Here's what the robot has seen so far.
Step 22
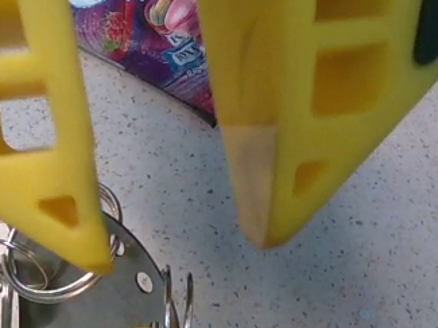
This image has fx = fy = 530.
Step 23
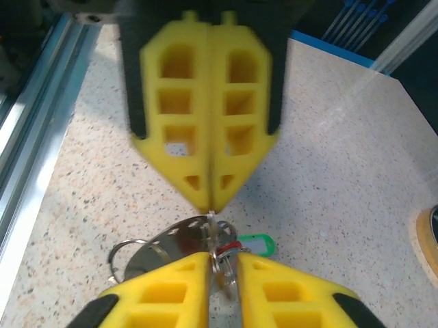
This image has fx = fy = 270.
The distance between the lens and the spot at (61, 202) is 22 centimeters.
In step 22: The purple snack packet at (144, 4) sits 37 centimeters from the camera.
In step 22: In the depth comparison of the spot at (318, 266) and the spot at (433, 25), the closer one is the spot at (433, 25).
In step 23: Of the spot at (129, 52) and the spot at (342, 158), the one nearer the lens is the spot at (129, 52).
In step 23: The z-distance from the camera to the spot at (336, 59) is 62 centimeters.
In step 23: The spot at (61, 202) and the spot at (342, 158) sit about 37 centimeters from each other.
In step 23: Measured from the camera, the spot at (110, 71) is 33 centimeters away.
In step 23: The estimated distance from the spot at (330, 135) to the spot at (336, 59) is 29 centimeters.
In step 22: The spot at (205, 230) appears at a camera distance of 31 centimeters.
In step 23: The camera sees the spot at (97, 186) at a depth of 24 centimeters.
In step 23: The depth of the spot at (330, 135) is 43 centimeters.
